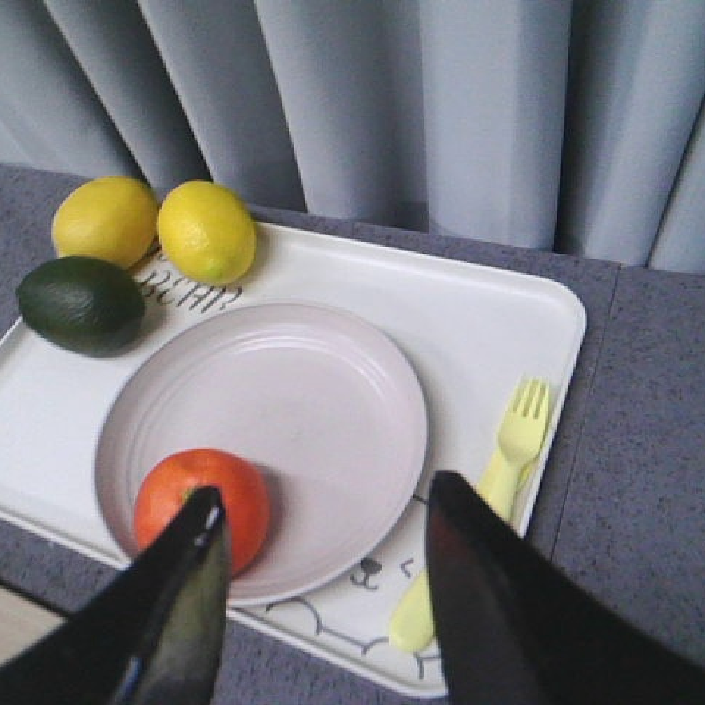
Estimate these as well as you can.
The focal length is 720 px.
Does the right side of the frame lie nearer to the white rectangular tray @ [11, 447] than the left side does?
No
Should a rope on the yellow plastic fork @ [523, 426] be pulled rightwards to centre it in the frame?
No
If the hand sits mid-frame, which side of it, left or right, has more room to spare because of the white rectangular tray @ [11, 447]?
Right
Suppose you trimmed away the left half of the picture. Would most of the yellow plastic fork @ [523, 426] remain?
Yes
